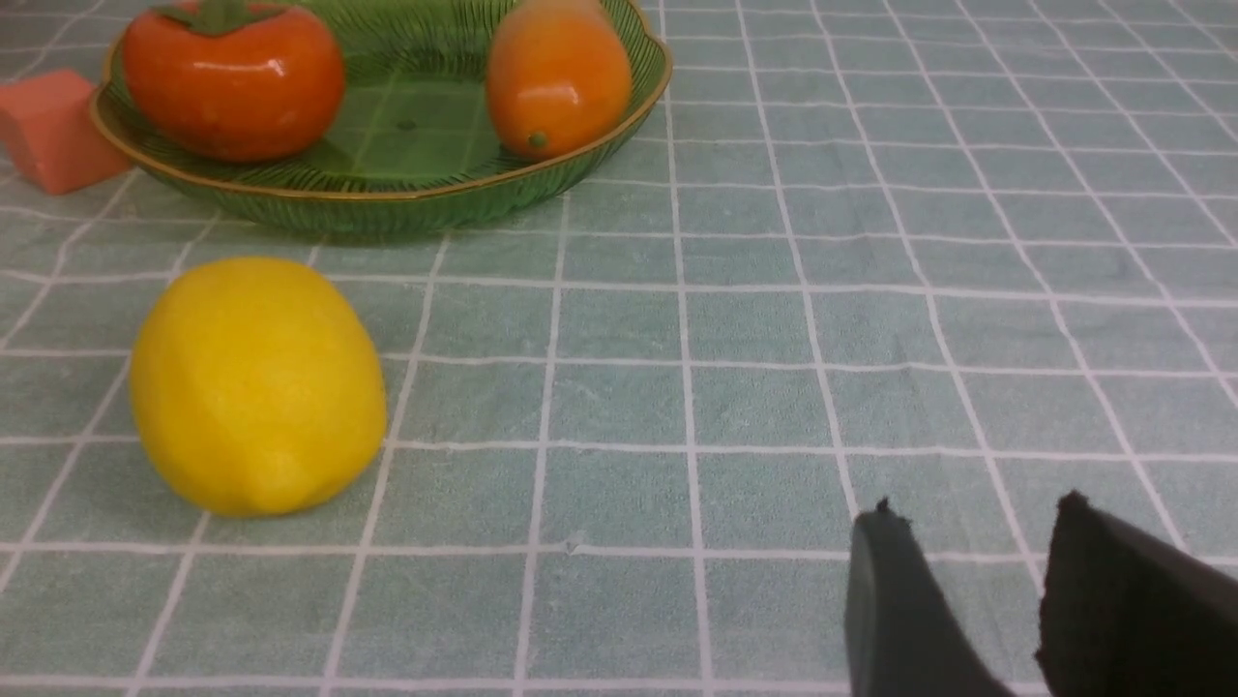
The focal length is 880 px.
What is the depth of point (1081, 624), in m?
0.11
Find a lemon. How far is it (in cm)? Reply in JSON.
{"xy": [255, 380], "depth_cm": 23.2}
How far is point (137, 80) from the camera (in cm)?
35.9
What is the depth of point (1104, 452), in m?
0.29
